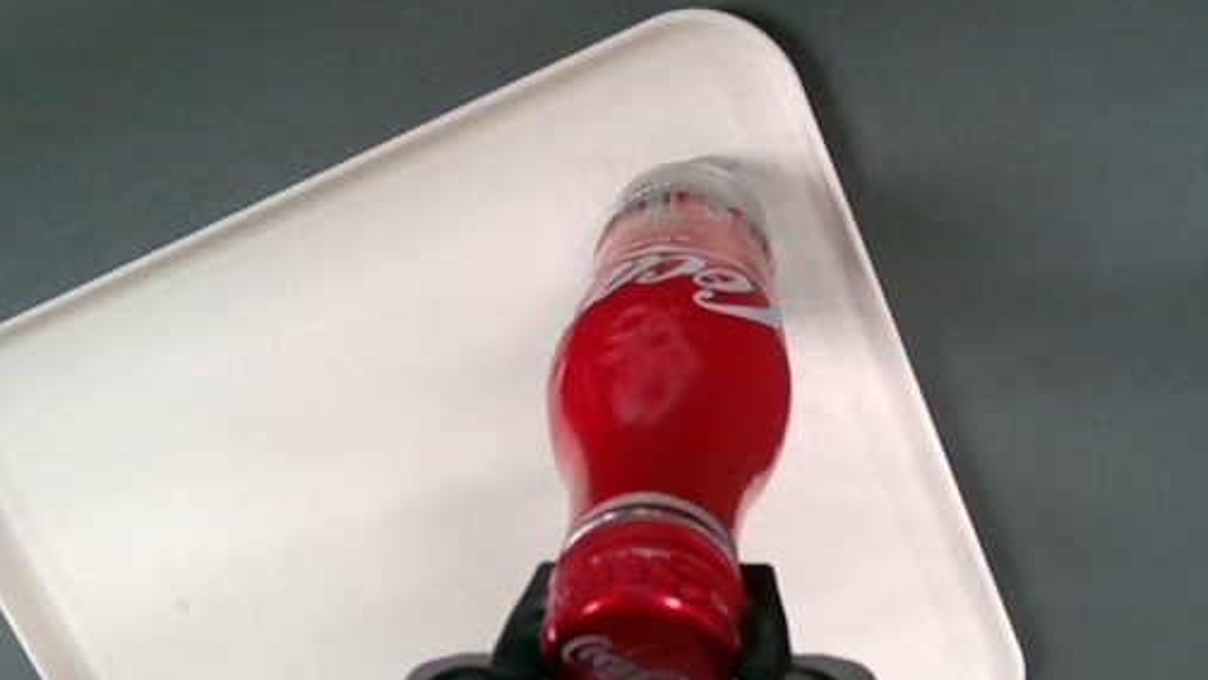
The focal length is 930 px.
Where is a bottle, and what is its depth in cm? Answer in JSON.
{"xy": [668, 383], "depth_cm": 16.7}
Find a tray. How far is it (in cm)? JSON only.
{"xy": [284, 445], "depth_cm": 33.9}
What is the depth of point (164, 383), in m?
0.34
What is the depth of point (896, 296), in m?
0.29
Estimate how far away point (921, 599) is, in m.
0.32
